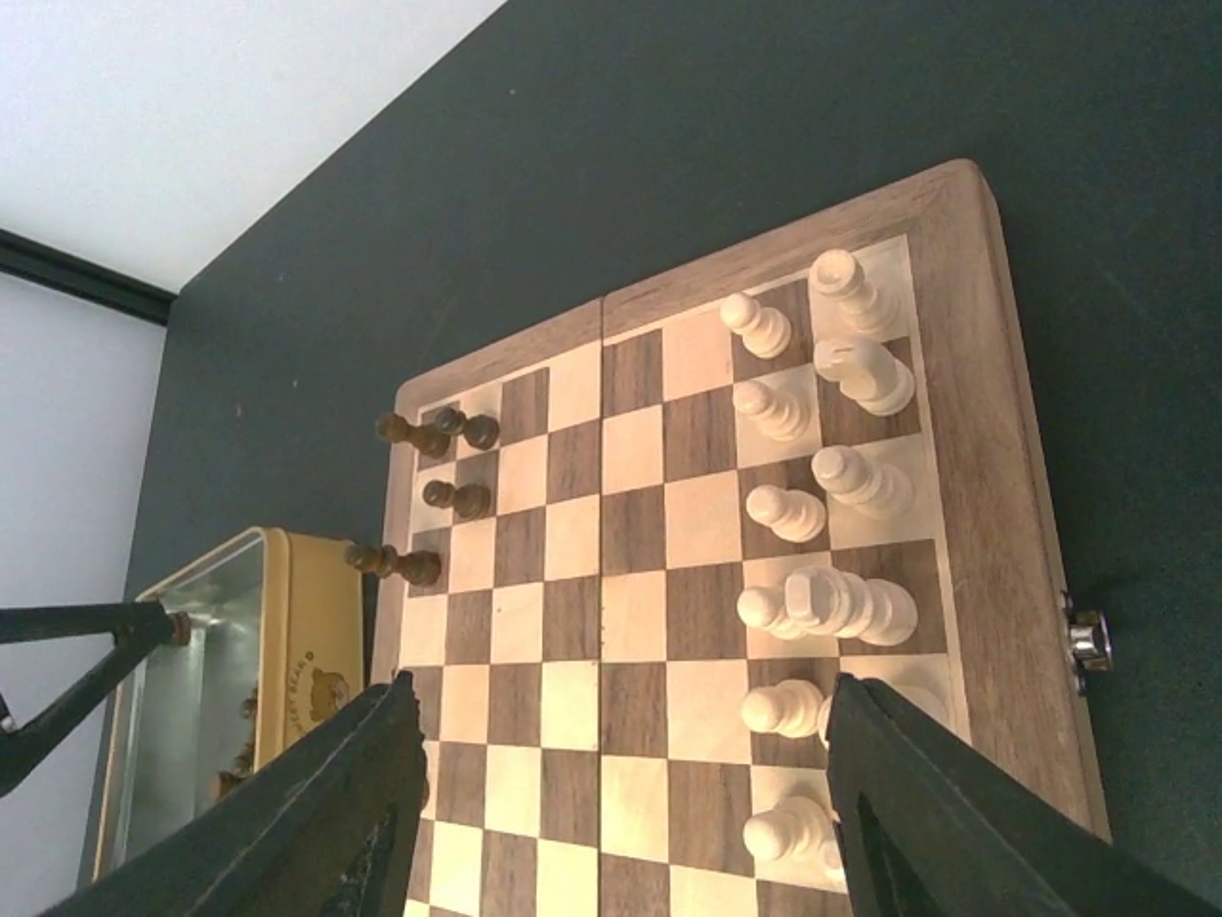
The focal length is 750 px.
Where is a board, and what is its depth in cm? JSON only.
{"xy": [579, 650], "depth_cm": 27.3}
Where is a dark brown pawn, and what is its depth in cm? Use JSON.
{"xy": [426, 438], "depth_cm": 34.6}
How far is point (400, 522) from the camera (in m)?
0.365
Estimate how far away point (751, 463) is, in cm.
24.5
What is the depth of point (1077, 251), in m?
0.219
